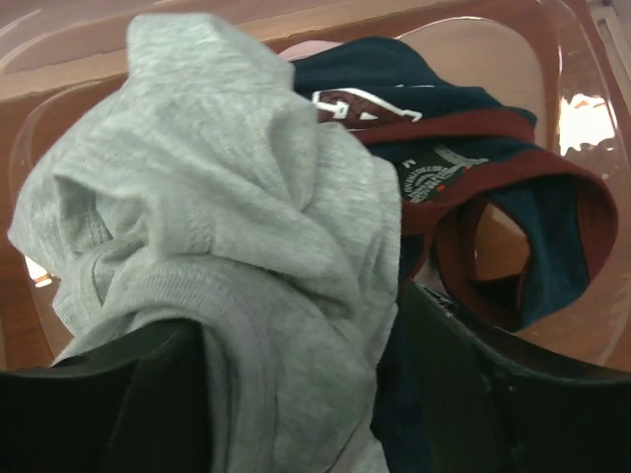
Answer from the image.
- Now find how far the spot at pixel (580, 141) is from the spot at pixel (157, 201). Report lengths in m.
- 0.315 m.
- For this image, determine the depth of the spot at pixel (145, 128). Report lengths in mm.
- 117 mm.
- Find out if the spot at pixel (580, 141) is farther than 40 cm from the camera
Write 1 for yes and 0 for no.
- 0
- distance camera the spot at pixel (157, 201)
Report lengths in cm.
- 10.8 cm.
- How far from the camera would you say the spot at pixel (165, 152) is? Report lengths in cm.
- 11.5 cm.
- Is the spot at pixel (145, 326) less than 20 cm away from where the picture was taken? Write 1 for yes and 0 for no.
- 1
